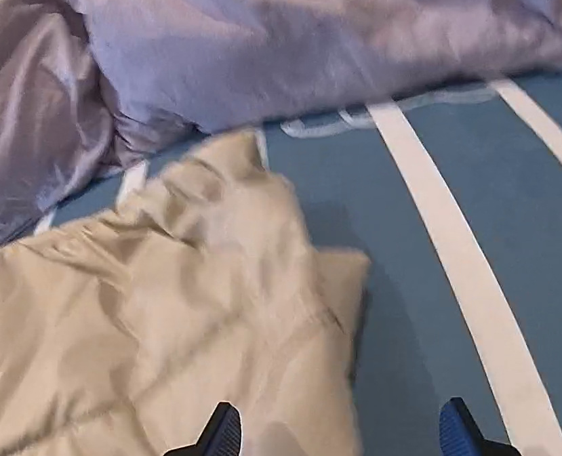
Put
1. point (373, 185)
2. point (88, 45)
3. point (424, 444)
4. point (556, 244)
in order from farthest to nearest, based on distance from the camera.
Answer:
point (88, 45) → point (373, 185) → point (556, 244) → point (424, 444)

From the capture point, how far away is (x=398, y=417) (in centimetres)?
18.7

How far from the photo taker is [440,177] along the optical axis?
0.977 feet

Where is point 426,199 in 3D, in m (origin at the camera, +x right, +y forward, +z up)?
(0.102, 0.287, 0.022)

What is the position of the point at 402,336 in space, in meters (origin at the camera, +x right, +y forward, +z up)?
(0.066, 0.218, -0.059)

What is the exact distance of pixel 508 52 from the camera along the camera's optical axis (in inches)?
13.96

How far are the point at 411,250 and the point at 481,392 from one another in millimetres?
103

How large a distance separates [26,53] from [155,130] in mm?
192

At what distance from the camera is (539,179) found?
272 mm

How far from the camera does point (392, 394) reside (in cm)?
19.7

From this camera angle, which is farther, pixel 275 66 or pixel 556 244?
pixel 275 66

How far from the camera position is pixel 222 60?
36.1 centimetres

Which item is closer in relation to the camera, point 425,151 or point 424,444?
point 424,444

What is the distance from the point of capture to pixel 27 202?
0.45 m

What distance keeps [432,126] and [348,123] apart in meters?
0.08

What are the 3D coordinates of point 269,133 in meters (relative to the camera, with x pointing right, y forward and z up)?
(-0.013, 0.409, 0.094)

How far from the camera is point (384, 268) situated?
0.835ft

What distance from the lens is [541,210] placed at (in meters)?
0.25

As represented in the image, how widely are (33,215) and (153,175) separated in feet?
0.59

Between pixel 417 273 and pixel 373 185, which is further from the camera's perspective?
pixel 373 185

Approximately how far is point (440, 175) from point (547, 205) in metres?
0.08

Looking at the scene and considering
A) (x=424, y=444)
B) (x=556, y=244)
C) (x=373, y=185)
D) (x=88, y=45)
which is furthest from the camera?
(x=88, y=45)

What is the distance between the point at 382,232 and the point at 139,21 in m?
0.29
